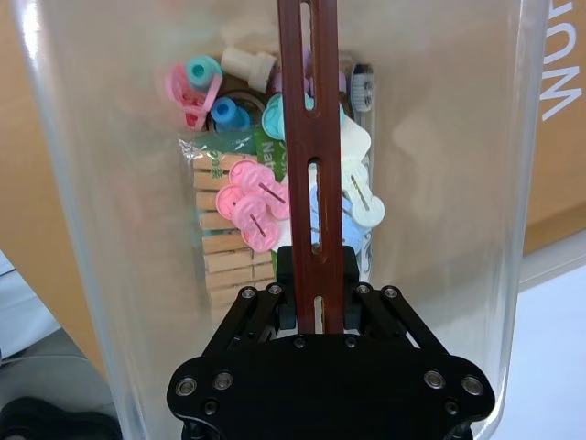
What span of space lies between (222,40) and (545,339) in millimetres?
404

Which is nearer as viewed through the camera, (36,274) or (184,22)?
(184,22)

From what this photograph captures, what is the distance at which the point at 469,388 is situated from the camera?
0.353ft

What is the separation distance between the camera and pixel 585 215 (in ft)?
1.16

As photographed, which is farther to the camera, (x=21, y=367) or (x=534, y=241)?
(x=21, y=367)

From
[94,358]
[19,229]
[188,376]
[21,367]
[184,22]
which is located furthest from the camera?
[21,367]

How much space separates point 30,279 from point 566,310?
0.50 metres

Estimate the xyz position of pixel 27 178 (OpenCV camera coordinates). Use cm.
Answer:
(-21.5, -3.4, 28.9)

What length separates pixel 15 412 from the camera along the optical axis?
3.046 feet

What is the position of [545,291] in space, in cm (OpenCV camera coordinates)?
(23.8, 6.6, 33.3)

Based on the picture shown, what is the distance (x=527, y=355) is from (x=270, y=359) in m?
0.35

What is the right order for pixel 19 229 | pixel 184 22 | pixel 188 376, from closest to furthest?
pixel 188 376
pixel 184 22
pixel 19 229

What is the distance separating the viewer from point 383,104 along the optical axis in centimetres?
29.7

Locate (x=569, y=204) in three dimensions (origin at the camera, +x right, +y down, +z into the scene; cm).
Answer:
(27.2, -1.5, 34.7)

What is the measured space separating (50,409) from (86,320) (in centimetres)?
87.1

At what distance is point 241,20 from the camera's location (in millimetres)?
267

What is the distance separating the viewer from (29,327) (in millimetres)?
606

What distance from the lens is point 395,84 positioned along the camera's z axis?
29.0 centimetres

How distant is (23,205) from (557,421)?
573 millimetres

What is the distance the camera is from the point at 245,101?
27.1 cm

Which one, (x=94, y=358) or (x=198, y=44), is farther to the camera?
(x=94, y=358)

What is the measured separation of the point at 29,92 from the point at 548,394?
0.56m

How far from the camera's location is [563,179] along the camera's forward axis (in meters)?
0.34
